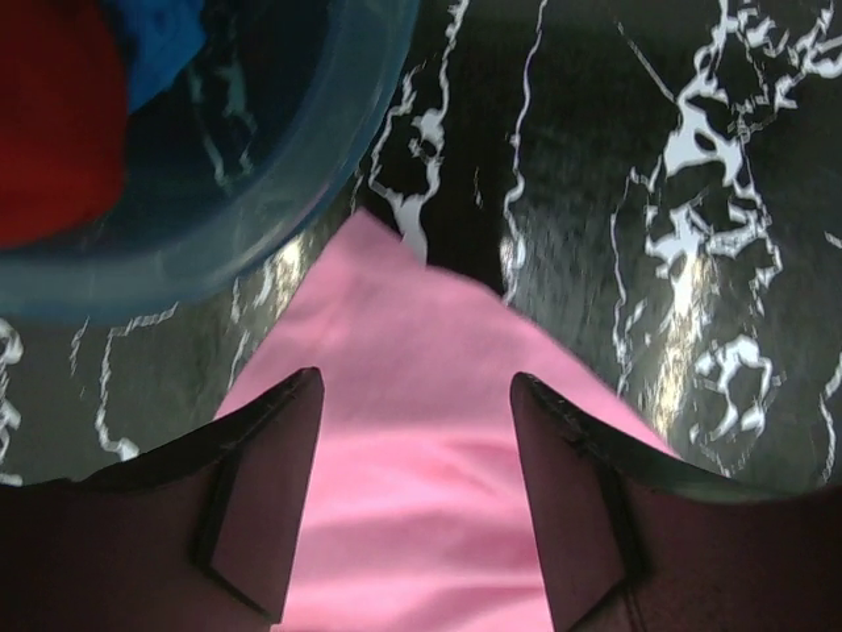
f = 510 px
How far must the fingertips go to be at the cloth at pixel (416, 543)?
103 millimeters
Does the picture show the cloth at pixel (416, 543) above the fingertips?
no
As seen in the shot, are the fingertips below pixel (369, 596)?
no
